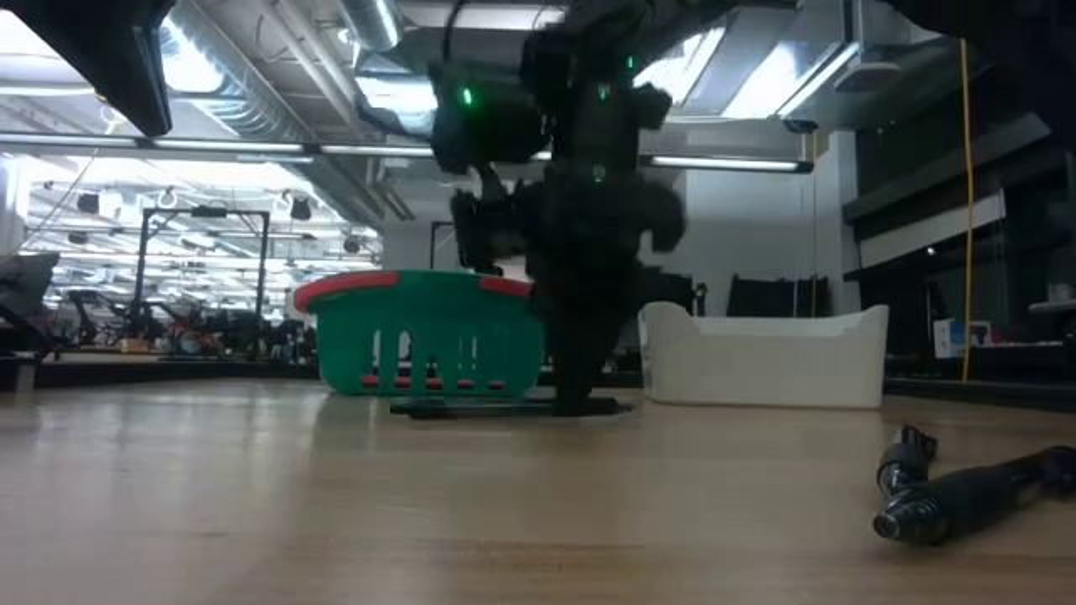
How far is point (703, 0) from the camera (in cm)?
36.0
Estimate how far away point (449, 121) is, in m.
0.340
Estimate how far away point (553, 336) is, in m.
0.330
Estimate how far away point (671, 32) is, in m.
0.368
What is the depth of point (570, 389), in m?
0.304
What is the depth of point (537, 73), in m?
0.347
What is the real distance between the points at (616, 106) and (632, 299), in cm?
12.6
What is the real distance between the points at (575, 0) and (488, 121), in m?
0.091
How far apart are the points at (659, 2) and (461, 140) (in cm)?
15.2
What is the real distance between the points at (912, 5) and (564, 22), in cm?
27.9
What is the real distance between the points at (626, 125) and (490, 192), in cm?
10.6
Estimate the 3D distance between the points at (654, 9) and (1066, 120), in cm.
29.9
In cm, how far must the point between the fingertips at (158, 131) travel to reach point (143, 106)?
2.0
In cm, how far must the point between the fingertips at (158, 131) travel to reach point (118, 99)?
2.7
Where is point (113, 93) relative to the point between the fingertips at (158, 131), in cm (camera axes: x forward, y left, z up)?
-2.7, 0.6, 1.2
